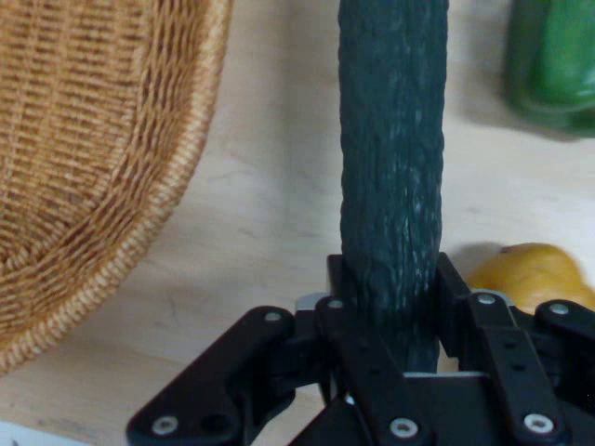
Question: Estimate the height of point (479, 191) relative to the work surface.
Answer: 0 millimetres.

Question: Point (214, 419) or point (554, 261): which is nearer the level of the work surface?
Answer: Point (554, 261).

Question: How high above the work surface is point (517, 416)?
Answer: 169 millimetres.

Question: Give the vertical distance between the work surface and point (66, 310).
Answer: 78 millimetres.

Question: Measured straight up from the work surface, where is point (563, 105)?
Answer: 45 millimetres.

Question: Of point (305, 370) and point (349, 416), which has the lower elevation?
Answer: Point (305, 370).

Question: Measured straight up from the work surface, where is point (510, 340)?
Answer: 144 millimetres.

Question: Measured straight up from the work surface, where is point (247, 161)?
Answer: 0 millimetres.

